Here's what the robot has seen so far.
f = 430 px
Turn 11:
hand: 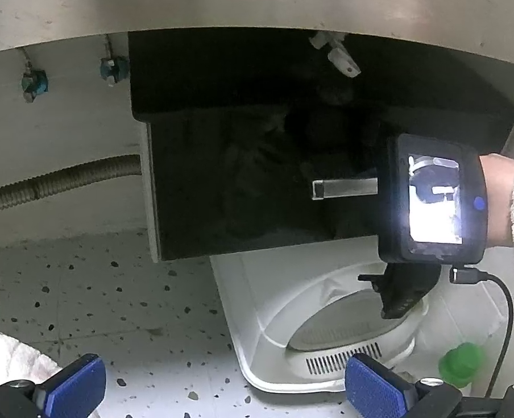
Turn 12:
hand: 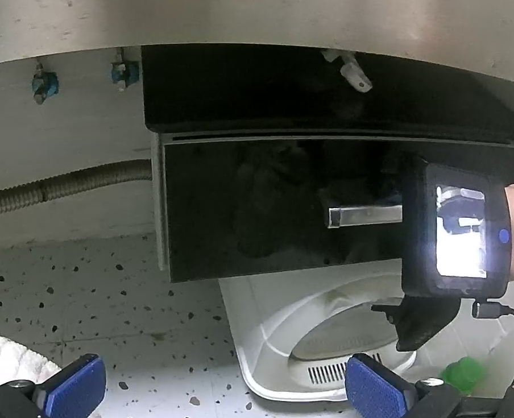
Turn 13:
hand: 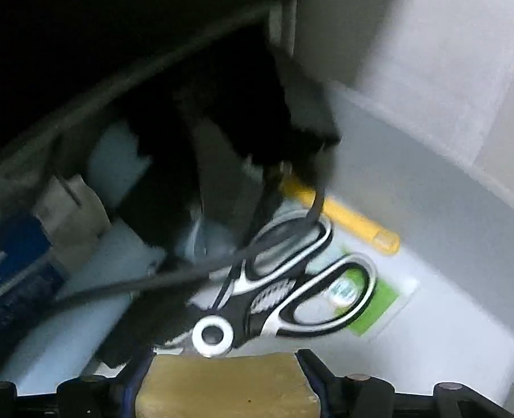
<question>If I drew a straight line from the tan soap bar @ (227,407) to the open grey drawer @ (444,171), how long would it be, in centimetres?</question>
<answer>19.7</answer>
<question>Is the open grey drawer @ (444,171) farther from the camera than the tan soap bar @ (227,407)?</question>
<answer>Yes.</answer>
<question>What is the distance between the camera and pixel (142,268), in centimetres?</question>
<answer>23.7</answer>
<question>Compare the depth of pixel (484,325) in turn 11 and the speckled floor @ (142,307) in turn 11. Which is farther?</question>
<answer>speckled floor @ (142,307) in turn 11</answer>
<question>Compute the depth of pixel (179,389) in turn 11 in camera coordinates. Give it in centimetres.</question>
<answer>76.9</answer>
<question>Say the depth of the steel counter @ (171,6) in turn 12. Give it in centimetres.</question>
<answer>21.9</answer>
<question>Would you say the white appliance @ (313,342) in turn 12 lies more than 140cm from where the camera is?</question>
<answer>No.</answer>
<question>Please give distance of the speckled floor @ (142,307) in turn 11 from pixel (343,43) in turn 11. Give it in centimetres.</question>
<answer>69.5</answer>
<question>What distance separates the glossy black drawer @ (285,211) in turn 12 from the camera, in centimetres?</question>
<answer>43.9</answer>
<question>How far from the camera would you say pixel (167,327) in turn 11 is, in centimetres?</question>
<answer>87.0</answer>
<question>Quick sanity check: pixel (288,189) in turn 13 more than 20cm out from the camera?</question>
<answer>Yes.</answer>
